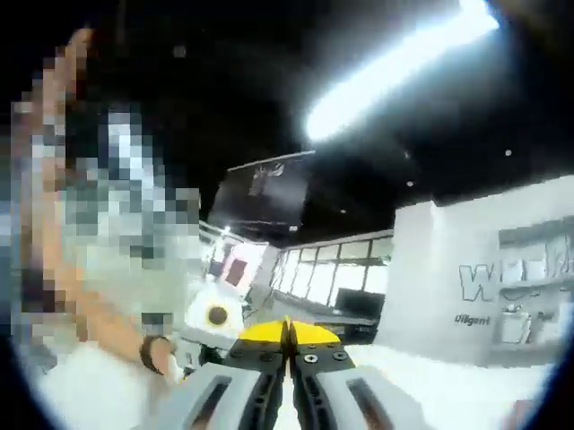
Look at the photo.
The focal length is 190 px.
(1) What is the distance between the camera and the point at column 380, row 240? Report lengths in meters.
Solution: Depth: 3.652 m.
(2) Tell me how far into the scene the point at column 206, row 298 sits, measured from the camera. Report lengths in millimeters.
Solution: About 202 mm from the camera.
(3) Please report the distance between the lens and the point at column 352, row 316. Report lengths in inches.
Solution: Estimated at 88.9 in.
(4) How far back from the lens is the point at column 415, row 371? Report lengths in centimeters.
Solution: I'd estimate 42.0 cm.
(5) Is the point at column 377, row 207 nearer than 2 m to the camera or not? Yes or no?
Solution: No
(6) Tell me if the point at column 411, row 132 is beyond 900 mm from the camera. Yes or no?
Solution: Yes
